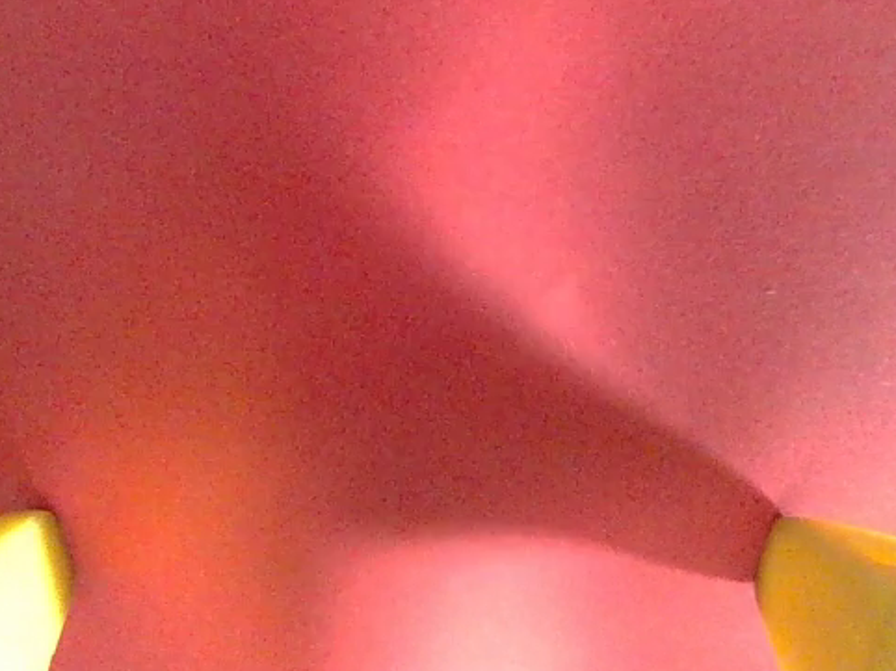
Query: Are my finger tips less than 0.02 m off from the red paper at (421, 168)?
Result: No.
